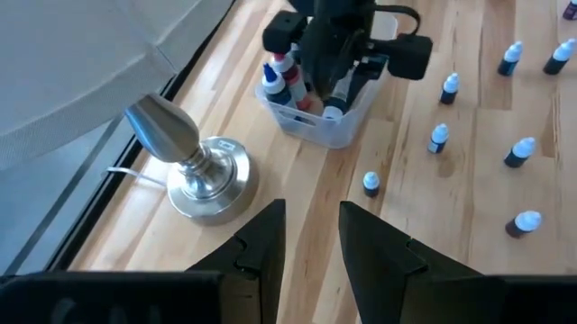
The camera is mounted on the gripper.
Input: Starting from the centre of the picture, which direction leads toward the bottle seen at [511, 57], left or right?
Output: right
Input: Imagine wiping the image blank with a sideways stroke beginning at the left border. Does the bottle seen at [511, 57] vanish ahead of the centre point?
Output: no
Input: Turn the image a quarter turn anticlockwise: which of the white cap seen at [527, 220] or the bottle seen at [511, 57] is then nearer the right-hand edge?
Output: the white cap
